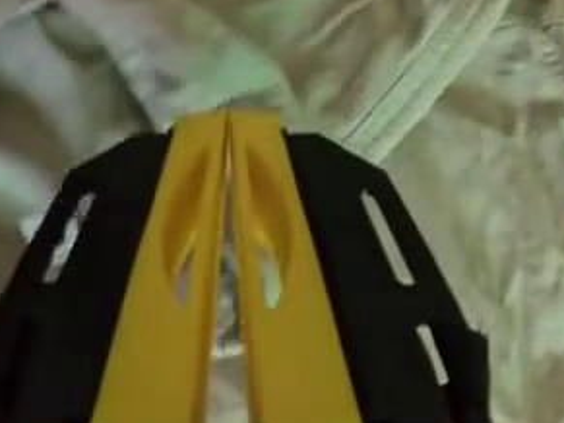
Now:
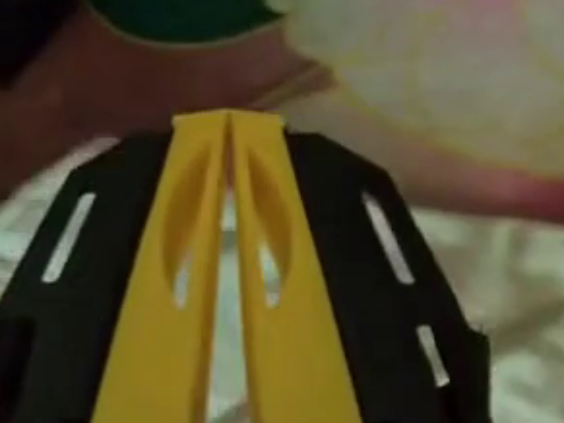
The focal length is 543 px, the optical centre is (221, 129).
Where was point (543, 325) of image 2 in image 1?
out of view
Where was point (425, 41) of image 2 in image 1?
out of view
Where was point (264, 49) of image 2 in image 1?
out of view
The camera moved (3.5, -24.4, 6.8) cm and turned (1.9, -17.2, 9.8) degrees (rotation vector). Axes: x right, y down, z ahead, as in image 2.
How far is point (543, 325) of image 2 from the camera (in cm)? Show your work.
Same point in image 1: out of view, so can't triangulate
Depth by eye ≈ 22.0 cm
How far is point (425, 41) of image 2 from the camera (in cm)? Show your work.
Same point in image 1: out of view, so can't triangulate
Depth by eye ≈ 29.9 cm
